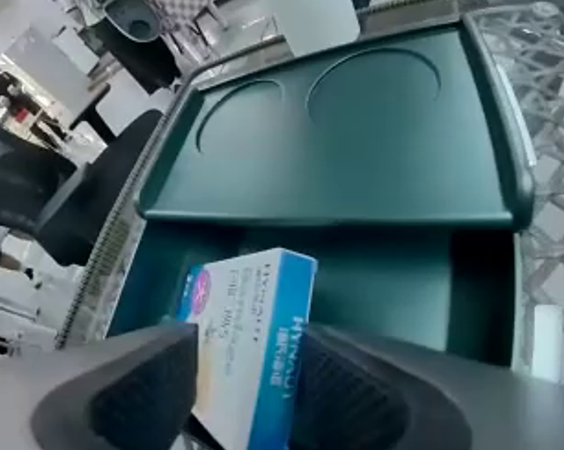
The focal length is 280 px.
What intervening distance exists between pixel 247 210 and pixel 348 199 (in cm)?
6.1

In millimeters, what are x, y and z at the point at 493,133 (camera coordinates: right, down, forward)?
(102, -40, 113)

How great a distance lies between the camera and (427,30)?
5.94 inches

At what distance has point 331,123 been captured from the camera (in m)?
0.16

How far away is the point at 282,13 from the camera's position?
0.25 metres

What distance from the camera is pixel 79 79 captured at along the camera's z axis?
4.22m

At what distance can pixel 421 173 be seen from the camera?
12.5 centimetres

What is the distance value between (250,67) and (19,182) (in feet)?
2.84

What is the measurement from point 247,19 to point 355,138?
284.2cm

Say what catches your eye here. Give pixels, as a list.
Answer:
- open box (480, 296)

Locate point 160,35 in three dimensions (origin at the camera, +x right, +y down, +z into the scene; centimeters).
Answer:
(-90.0, -142.2, 166.6)

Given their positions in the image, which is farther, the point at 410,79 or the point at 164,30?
the point at 164,30

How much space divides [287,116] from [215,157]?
0.06 meters

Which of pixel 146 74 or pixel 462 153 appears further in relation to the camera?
pixel 146 74

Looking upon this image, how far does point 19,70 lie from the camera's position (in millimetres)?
3168

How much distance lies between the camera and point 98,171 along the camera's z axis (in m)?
0.91

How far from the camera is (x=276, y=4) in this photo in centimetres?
23.9

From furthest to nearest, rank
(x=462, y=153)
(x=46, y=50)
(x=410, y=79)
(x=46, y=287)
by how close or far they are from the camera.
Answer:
(x=46, y=50) > (x=46, y=287) > (x=410, y=79) > (x=462, y=153)
